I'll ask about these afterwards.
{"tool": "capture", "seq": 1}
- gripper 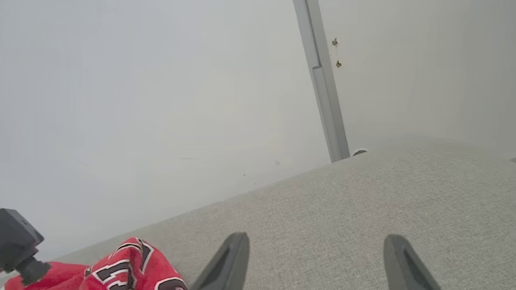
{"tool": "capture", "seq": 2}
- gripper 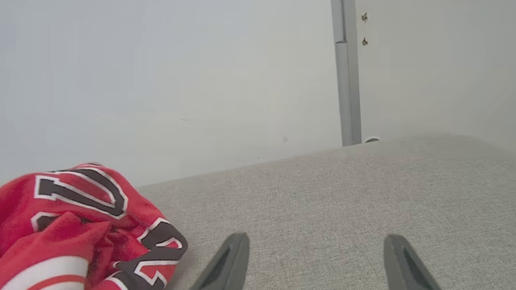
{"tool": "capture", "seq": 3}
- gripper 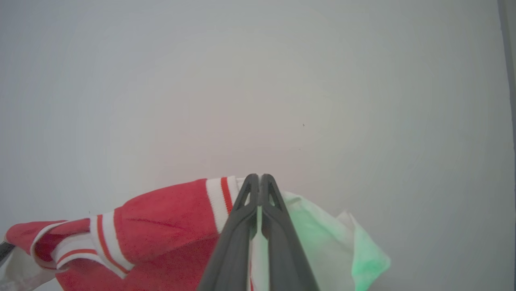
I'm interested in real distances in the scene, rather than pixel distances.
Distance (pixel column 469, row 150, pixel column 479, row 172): 3.2cm
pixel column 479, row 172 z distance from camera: 22.6cm
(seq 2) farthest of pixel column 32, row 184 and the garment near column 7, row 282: Pixel column 32, row 184
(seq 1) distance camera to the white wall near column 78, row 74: 53.1cm
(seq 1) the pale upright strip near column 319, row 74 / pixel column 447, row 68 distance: 26.8cm
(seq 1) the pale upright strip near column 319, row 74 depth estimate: 60.2cm
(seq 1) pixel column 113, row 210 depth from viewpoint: 60.3cm
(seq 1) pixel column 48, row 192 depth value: 57.6cm
